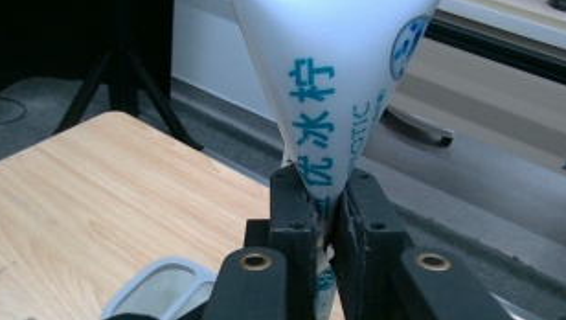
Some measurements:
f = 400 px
Find a white tube. Give the pixel, then the depth in m.
Answer:
(337, 54), 0.07 m
Tell me the distance between the camera and the point at (471, 234).
Answer:
around 1.44 m
Camera distance of the point at (45, 137)?
Answer:
around 1.41 m
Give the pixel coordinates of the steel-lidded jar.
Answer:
I can't spot any steel-lidded jar.
